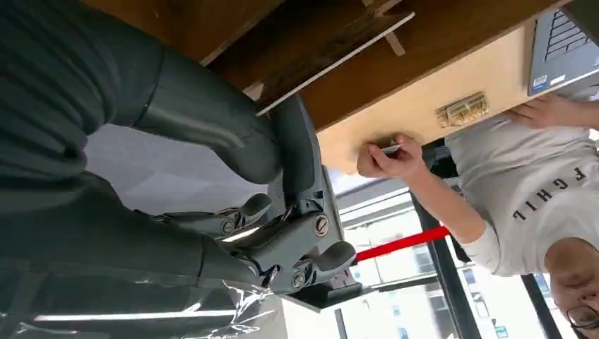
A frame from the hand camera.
Between pixel (335, 289) and pixel (499, 260), which is nearer the lens?
Answer: pixel (499, 260)
Tell which is farther away: the point at (390, 149) or pixel (540, 168).
Answer: pixel (540, 168)
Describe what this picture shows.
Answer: An upside-down view past a black robotic gripper shows a person in a white lettered shirt at a wooden table with a laptop, with windows and a red bar behind.
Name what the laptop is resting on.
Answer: The wooden table
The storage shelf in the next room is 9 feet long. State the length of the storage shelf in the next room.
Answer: 9 feet
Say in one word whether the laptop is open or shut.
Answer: Open
